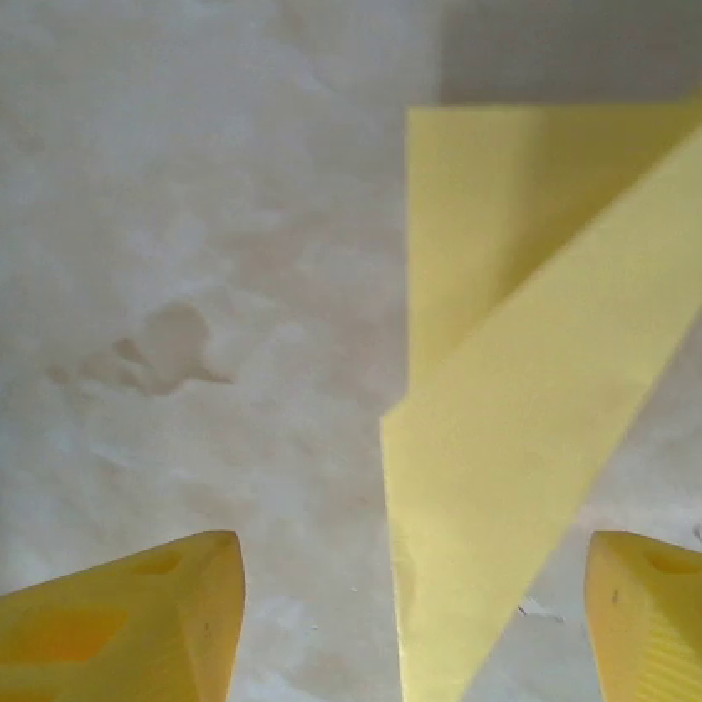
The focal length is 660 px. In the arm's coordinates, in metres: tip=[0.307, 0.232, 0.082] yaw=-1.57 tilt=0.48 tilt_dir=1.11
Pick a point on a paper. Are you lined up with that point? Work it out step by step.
Paper: at (520, 290)
Going straight down, the gripper lands at: (517, 427)
Gap right in the image ≈ 0.001 m
Gap up in the image ≈ 0.030 m
Image right, in the arm's axes = (cos(yaw), sin(yaw)) = (cos(-1.57), sin(-1.57)) = (0.001, -1.000)
Image up, in the arm's axes = (-sin(yaw), cos(yaw)) = (1.000, 0.001)
Move = gap right × image right + gap up × image up = 0.001 × (0.001, -1.000) + 0.030 × (1.000, 0.001) = (0.030, -0.001) m
Goal = tip + move = (0.307, 0.232) + (0.030, -0.001) = (0.337, 0.231) m
Distance to move = √(0.030² + (-0.001)²) = 0.030 m
Lined up (within 0.02 m)? 0.030 ≥ 0.02, so no
